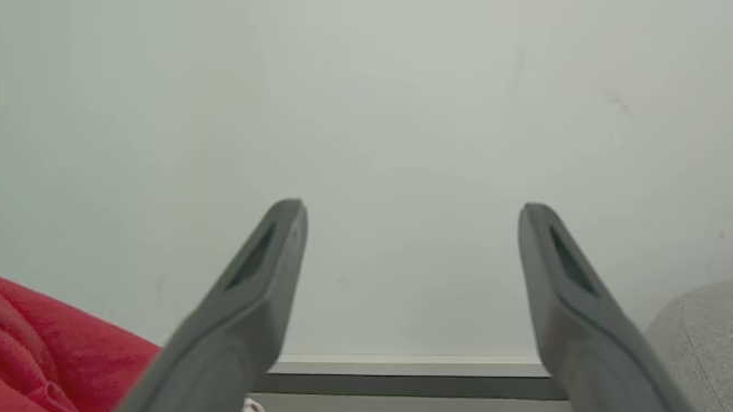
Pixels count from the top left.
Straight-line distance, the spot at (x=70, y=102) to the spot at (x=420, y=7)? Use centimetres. 47.1 cm
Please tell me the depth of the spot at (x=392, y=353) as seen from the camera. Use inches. 31.0 in
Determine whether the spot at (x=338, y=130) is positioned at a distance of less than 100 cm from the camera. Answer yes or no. yes
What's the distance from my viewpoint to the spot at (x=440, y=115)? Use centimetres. 62.6 cm
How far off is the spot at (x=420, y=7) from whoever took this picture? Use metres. 0.581 m
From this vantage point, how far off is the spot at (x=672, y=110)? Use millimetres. 562 mm
